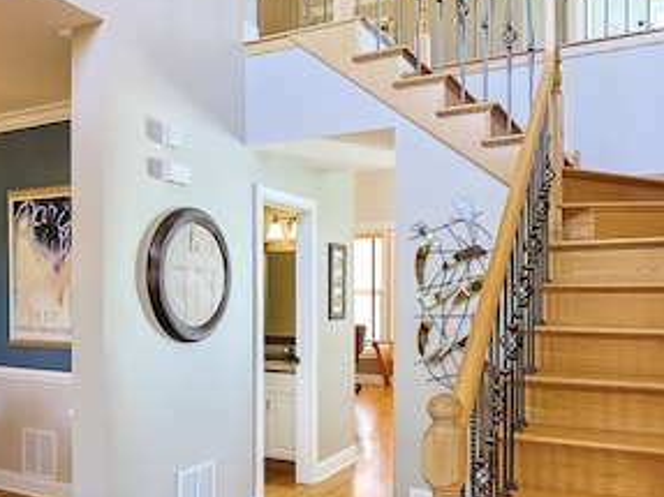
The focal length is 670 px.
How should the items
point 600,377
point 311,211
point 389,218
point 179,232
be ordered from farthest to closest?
point 389,218 → point 311,211 → point 179,232 → point 600,377

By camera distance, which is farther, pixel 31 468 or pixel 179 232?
pixel 31 468

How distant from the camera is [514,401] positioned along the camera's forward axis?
253 centimetres

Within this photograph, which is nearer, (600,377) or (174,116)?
(600,377)

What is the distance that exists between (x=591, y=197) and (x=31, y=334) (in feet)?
12.3

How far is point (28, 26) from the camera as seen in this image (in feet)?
10.2

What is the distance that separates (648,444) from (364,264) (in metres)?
8.64

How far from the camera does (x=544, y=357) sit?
9.31ft

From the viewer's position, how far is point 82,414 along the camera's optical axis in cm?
300

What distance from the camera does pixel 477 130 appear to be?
3661 millimetres

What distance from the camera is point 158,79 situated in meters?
3.45

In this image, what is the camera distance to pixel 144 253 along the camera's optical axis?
327 centimetres

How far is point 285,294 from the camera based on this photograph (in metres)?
5.84

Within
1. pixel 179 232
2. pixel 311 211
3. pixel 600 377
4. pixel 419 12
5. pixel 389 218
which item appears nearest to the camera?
pixel 600 377

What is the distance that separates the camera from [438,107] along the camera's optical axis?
3.76m

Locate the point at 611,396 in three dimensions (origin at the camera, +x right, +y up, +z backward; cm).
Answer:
(103, -56, -257)

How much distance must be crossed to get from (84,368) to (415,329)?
176 centimetres

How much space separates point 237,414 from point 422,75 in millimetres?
2224

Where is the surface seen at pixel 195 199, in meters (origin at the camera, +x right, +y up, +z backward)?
(-0.77, 0.26, -3.70)

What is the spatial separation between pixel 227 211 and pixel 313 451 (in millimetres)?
2061

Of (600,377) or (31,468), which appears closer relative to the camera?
(600,377)

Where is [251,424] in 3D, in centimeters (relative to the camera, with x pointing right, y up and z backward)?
(-52, -112, -413)

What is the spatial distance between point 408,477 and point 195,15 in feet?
9.22
